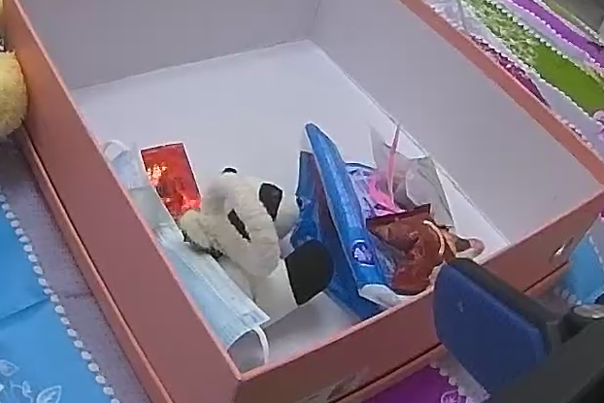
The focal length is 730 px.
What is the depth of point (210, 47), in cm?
64.4
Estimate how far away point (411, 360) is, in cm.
40.0
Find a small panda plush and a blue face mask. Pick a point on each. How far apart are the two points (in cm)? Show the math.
Small panda plush: pixel (244, 219), depth: about 44.4 cm
Blue face mask: pixel (233, 316), depth: about 39.2 cm
Difference in the image plane: about 4.7 cm
Depth difference = 44.4 - 39.2 = 5.2 cm
Straight-line distance = sqrt(difference in the image plane^2 + depth difference^2) = sqrt(4.7^2 + 5.2^2) = 7.0 cm
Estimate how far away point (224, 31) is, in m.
0.642
